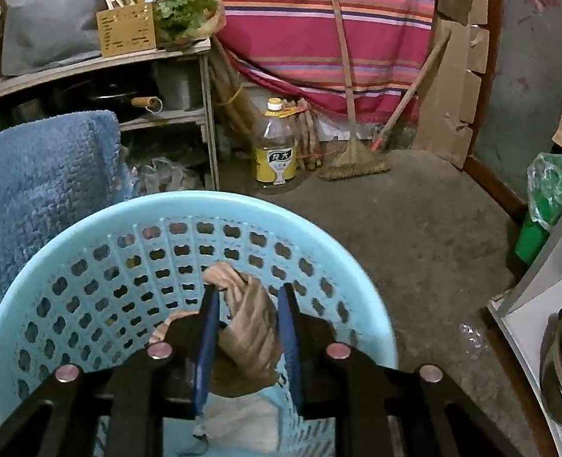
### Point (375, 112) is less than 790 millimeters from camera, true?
No

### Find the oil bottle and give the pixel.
(276, 148)

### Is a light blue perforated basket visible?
Yes

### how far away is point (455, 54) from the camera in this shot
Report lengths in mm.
1136

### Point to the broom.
(352, 153)

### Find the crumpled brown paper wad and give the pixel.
(251, 329)

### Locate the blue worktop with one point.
No blue worktop in view

